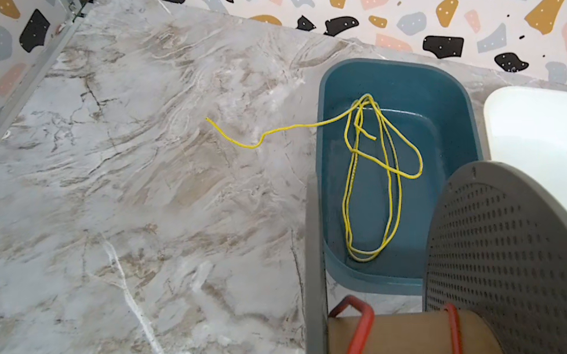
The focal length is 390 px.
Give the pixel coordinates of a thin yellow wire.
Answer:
(348, 203)

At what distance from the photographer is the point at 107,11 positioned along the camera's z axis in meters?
0.572

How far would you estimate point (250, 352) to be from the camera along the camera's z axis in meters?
0.339

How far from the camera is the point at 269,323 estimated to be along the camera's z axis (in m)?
0.351

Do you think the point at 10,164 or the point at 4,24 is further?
the point at 4,24

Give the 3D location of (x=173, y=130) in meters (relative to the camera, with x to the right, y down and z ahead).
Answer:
(-0.122, -0.046, 0.467)

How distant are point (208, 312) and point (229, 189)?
123 mm

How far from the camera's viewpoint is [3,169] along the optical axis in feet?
1.444

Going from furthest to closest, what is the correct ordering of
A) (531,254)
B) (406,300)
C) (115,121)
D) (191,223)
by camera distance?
(115,121) → (191,223) → (406,300) → (531,254)

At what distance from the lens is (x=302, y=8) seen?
561 mm

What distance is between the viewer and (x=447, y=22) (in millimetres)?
522

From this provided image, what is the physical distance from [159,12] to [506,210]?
0.556m

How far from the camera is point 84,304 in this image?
1.197 feet

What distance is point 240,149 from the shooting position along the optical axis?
1.484 feet

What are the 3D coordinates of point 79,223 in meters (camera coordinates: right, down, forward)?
(-0.196, 0.045, 0.407)

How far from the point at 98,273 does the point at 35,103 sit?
221mm

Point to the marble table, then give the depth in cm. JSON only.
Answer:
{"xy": [21, 263], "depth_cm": 38.6}

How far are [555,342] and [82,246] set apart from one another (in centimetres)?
39.9

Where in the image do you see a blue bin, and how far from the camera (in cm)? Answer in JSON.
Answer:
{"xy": [381, 68], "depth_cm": 43.6}

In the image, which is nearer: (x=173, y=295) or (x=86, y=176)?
(x=173, y=295)
